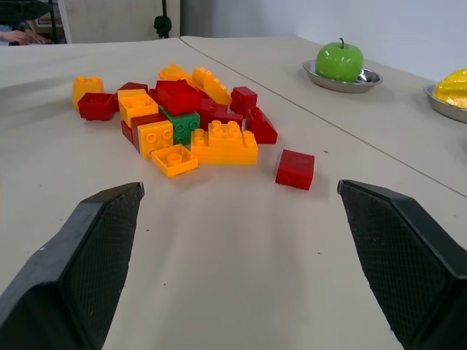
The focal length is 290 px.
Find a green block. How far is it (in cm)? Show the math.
Location: (185, 123)
Opposite edges: (174, 144), (179, 116)
Size in the image = √((179 - 174)² + (144 - 116)²) = 28 px
Real size ≈ 2.8 cm
Distance from the camera = focal length × real size / size in the image = 290 × 2.8 / 28 = 29.0 cm
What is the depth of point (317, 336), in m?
0.151
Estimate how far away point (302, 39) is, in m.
0.863
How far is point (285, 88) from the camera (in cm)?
48.4
